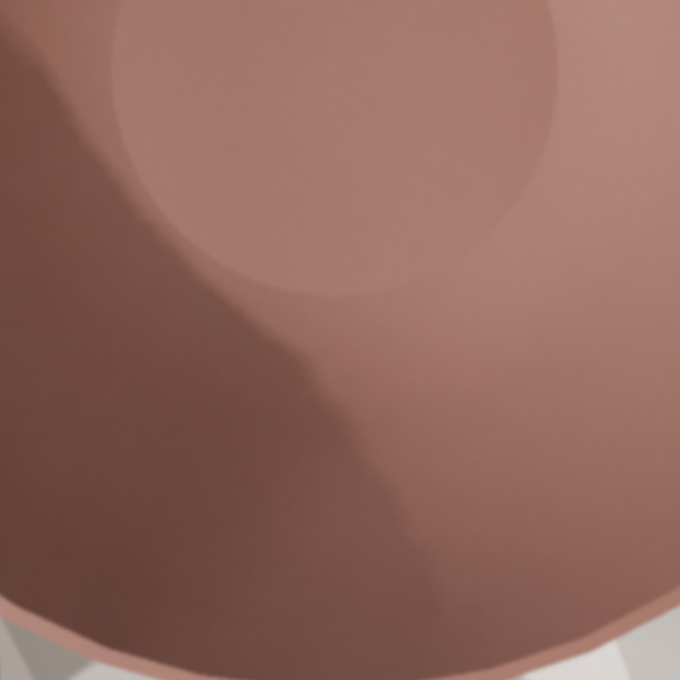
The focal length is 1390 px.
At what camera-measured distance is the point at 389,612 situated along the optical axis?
237 mm

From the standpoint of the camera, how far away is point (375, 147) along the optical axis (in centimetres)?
25.3

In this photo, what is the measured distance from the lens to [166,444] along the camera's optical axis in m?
0.252

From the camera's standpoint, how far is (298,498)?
9.92 inches

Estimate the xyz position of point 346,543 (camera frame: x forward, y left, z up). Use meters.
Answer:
(0.247, -0.001, -0.036)

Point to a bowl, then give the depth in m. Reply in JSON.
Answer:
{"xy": [328, 115], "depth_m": 0.252}

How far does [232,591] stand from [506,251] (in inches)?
3.13

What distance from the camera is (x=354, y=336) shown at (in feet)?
0.862

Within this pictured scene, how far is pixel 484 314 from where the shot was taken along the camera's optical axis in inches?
10.24

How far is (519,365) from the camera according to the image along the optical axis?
0.256 m

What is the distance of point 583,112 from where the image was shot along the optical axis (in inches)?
9.84

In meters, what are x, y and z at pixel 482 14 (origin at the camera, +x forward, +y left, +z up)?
(0.246, -0.025, 0.057)
